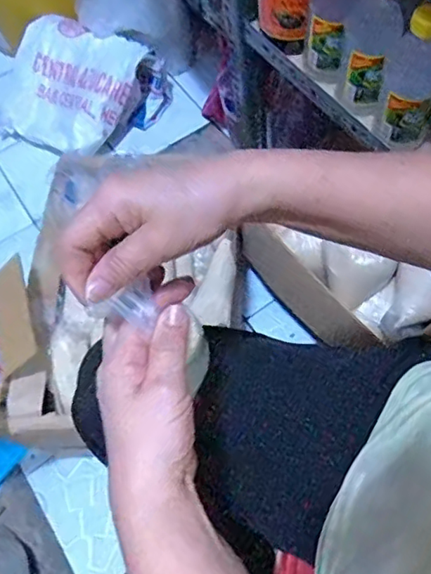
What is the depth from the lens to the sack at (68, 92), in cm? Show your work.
Edge pixels: (76, 22), (33, 144)
Actual size across the line of sight ≈ 26.4 cm
Apparent size = √((76 − 33)² + (144 − 22)²) = 129 px
Focal length ≈ 550 px
Depth = focal length × actual size ÷ apparent size = 550 × 26.4 ÷ 129 = 112.6 cm
